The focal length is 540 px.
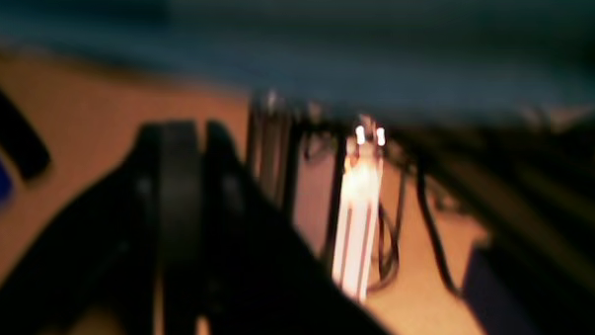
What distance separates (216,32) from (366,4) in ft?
0.12

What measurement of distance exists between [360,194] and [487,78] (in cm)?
76.0

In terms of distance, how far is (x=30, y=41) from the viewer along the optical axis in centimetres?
12.4

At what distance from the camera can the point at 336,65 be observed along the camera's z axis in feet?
0.48

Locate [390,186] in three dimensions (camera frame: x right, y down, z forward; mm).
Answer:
(148, 34, 956)

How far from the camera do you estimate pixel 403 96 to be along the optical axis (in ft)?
0.51

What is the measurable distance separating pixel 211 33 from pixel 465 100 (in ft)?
0.24

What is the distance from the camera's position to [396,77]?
152 mm

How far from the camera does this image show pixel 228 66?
143 mm

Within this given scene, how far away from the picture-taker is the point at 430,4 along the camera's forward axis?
0.468 ft

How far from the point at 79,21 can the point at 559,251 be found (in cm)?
26.5

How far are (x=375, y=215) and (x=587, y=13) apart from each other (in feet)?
2.63

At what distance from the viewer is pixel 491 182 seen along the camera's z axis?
0.38m

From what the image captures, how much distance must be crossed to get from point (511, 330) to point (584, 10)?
0.685 ft

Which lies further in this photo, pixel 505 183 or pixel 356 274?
pixel 356 274

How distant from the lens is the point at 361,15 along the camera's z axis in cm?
14.2

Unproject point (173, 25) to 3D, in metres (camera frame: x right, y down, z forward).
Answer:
(-0.033, -0.037, 0.139)

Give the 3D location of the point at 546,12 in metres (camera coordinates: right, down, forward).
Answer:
(0.058, -0.037, 0.147)

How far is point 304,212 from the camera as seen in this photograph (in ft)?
3.00
